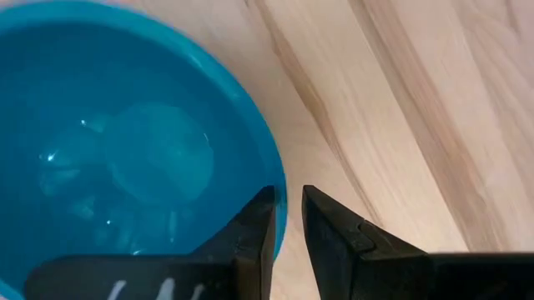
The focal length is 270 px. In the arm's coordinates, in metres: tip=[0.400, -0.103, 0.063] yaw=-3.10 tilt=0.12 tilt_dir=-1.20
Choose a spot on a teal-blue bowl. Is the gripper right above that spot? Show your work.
Teal-blue bowl: at (125, 150)
Where the gripper would land: (289, 159)
Gap right in the image ≈ -0.103 m
Gap up in the image ≈ 0.006 m
Image right, in the arm's axes = (cos(yaw), sin(yaw)) = (cos(-3.10), sin(-3.10)) = (-0.999, -0.042)
Image up, in the arm's axes = (-sin(yaw), cos(yaw)) = (0.042, -0.999)
Move = gap right × image right + gap up × image up = -0.103 × (-0.999, -0.042) + 0.006 × (0.042, -0.999) = (0.103, -0.002) m
Goal = tip + move = (0.400, -0.103) + (0.103, -0.002) = (0.503, -0.105) m
Distance to move = √(0.103² + (-0.002)²) = 0.103 m
Lined up (within 0.02 m)? 0.103 ≥ 0.02, so no
